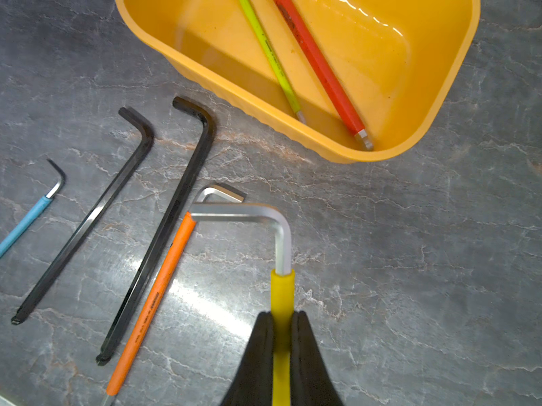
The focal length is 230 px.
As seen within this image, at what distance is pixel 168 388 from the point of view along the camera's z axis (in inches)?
8.11

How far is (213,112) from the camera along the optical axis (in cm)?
21.7

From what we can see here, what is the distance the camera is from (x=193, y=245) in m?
0.212

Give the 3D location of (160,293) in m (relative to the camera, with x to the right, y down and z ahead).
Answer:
(-0.095, 0.072, 0.200)

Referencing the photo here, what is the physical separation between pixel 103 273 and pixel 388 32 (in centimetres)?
33.8

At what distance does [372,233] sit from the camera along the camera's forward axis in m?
0.210

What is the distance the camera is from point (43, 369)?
0.685 ft

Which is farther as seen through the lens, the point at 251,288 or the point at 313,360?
the point at 251,288

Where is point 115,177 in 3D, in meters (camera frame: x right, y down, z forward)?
(-0.145, -0.022, 0.215)

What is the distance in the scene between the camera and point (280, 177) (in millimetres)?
213

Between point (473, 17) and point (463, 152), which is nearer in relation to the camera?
point (473, 17)

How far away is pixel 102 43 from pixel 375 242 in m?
0.316

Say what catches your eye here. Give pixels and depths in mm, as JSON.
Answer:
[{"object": "yellow key", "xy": [282, 291], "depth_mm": 84}]

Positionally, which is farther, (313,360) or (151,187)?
(151,187)

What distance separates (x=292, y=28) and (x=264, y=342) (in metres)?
0.238

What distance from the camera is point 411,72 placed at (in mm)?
208

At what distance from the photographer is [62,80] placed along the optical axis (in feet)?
0.726

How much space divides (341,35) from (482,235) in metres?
0.222
